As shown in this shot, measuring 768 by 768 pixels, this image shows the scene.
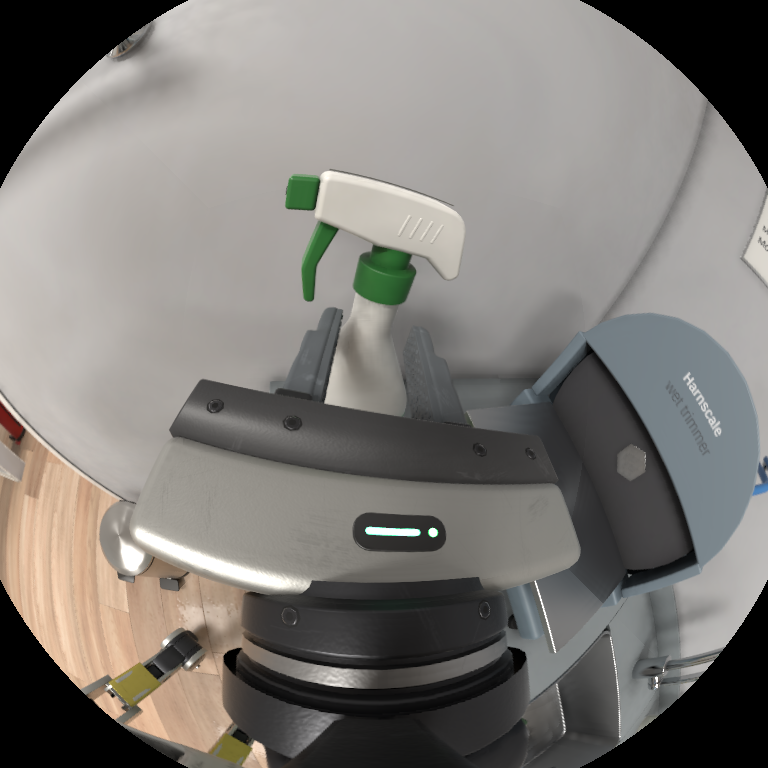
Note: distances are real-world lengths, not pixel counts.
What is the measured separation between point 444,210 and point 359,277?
0.057m

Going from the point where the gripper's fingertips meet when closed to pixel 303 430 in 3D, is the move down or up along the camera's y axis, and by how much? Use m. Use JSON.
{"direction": "down", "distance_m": 0.042}

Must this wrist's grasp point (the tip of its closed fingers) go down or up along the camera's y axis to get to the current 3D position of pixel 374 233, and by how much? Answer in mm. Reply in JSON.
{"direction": "up", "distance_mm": 39}

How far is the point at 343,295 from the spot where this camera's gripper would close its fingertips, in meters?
0.137

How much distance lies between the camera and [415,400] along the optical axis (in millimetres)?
115

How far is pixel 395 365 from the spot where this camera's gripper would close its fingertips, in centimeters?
4.2

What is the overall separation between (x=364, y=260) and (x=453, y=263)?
0.048 metres

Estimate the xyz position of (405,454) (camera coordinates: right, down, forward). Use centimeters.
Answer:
(0.5, 1.7, 6.1)

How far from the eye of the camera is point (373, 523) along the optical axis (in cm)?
4.5

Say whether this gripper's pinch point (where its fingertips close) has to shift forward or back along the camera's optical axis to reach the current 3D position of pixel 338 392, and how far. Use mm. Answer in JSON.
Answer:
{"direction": "forward", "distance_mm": 31}

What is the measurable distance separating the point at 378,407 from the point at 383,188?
0.151 m

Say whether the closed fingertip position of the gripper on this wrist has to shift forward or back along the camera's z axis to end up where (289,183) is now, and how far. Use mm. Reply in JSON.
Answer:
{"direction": "back", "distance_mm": 68}

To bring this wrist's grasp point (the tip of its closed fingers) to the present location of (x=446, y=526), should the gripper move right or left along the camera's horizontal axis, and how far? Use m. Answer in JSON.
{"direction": "right", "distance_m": 0.019}

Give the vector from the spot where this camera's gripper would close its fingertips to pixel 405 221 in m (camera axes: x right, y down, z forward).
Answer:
(0.016, -0.045, -0.045)

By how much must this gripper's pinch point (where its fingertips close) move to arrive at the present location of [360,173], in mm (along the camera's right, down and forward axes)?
(-14, -146, 18)

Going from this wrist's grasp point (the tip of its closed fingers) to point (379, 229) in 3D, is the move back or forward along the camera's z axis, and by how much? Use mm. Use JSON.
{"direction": "back", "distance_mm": 44}

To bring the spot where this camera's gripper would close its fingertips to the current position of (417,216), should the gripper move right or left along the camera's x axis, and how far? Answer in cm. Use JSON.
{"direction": "right", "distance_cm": 2.1}

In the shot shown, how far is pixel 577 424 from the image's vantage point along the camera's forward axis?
241 millimetres

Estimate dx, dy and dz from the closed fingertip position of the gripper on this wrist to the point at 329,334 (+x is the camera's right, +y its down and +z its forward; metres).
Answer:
(-0.019, 0.008, -0.033)

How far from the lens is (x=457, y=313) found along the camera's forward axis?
323mm
